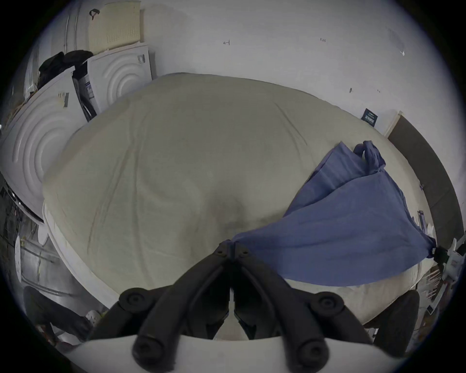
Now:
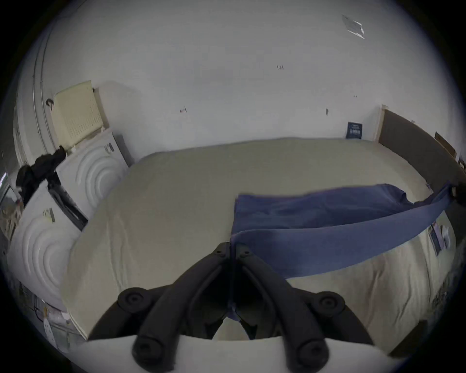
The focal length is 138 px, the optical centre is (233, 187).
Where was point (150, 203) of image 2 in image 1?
[184, 90]
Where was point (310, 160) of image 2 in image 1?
[328, 111]
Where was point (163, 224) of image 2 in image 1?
[200, 99]
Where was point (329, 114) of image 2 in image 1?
[351, 94]
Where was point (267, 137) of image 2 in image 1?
[293, 88]
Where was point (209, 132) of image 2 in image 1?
[243, 67]
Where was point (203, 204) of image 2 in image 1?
[240, 96]
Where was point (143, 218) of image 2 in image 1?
[176, 96]
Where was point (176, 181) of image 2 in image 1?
[211, 84]
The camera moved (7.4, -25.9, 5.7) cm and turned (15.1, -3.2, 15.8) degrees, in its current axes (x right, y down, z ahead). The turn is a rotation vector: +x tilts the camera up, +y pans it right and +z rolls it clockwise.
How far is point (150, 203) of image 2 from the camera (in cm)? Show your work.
Match in image 1: (184, 90)
Lens distortion: too large to triangulate
Estimated depth ≈ 47.8 cm
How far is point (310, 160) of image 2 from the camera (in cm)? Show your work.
Match in image 1: (328, 111)
Lens distortion: too large to triangulate
Estimated depth ≈ 57.4 cm
